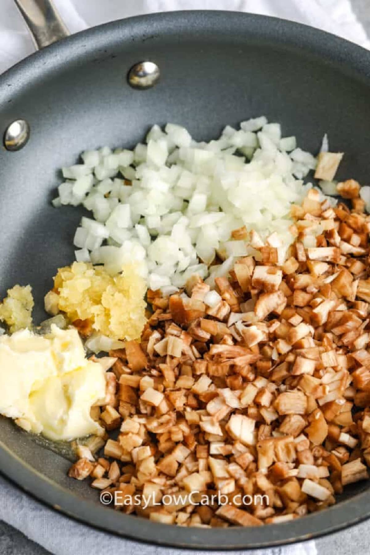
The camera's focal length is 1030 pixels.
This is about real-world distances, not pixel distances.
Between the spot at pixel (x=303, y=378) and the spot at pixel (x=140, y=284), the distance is 8 cm.
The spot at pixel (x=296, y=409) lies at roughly 41 cm from the camera.
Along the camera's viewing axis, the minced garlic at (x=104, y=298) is 44 cm out.
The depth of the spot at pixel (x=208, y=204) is 47 cm.
